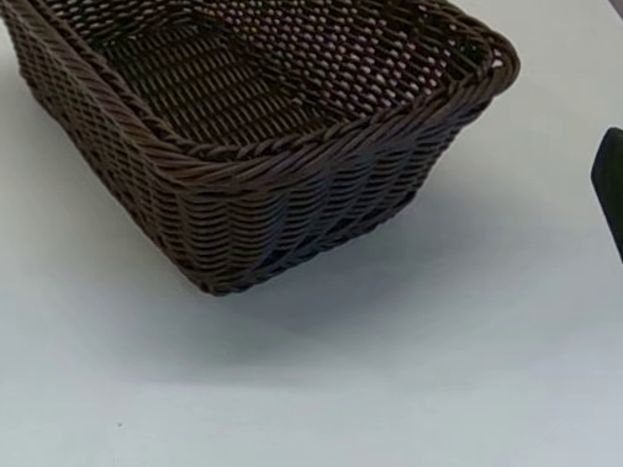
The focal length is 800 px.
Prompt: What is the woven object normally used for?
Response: Holding or storing items.

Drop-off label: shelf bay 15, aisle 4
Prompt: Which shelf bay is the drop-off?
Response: The drop-off is shelf bay 15.

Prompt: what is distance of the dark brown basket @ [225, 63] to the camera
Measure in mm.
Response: 510 mm

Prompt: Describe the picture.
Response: A dark brown woven basket sits on a plain white surface, with part of a black object at the right edge.

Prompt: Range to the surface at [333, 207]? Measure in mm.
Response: 356 mm

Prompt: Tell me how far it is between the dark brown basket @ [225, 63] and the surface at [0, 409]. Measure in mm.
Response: 278 mm

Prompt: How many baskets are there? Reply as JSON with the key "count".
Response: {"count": 1}

